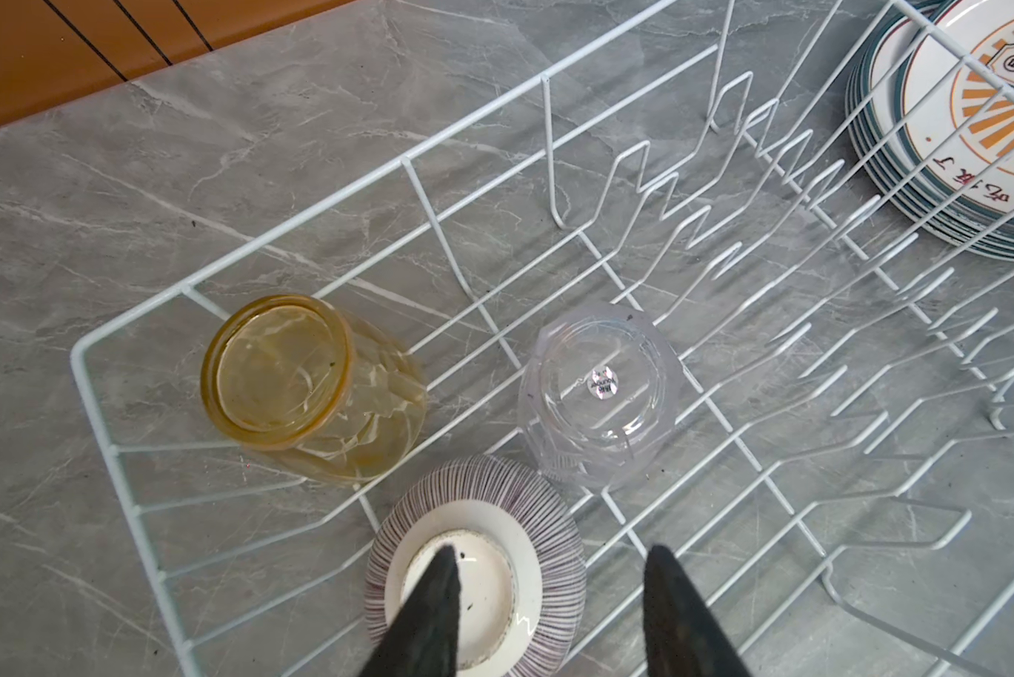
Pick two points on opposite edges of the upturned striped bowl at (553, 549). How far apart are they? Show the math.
Real size ~ 10.4 cm
Opposite edges: (402, 497), (560, 667)
Size in pixels = sqrt((560 - 402)**2 + (667 - 497)**2) = 232 px
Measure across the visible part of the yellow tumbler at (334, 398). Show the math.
Real size ~ 11.0 cm
Opposite edges: (214, 337), (416, 440)
Size in pixels = sqrt((416 - 214)**2 + (440 - 337)**2) = 227 px
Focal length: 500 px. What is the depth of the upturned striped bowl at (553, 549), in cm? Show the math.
Distance = focal length * real size / size in pixels = 500 * 10.4 / 232 = 22.4 cm
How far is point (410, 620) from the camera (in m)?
0.073
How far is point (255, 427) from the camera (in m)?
0.204
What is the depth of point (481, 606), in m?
0.213
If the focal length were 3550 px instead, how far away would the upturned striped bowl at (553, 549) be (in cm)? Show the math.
Distance = focal length * real size / size in pixels = 3550 * 10.4 / 232 = 159.1 cm
